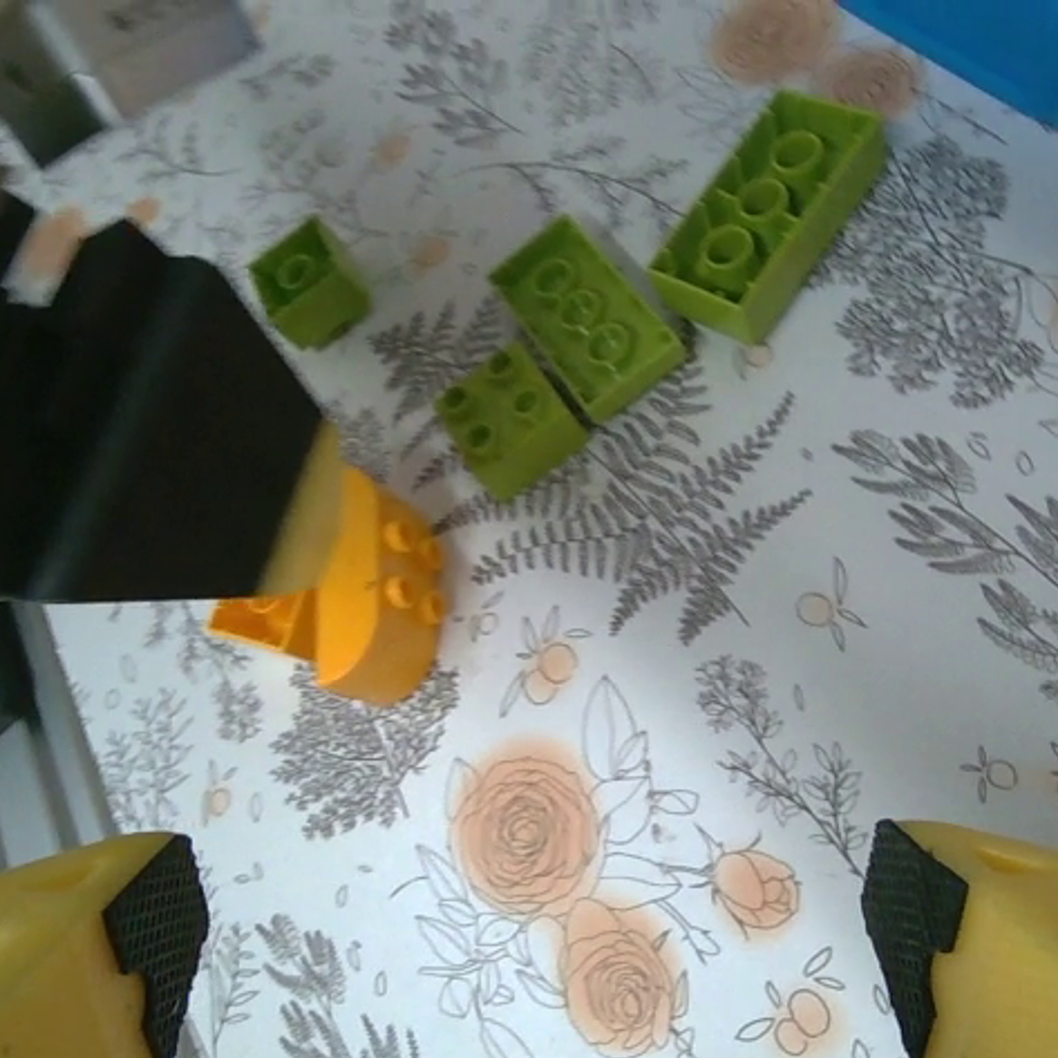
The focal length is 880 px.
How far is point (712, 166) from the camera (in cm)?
26.6
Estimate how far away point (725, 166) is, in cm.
23.6
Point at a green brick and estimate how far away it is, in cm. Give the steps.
Position in the image: (732, 267)
Edges: (695, 321), (844, 106)
Size in the image = √((844 − 695)² + (321 − 106)²) = 262 px
True size ≈ 6.7 cm
Depth = focal length × true size / size in the image = 880 × 6.7 / 262 = 22.5 cm
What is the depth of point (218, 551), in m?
0.146
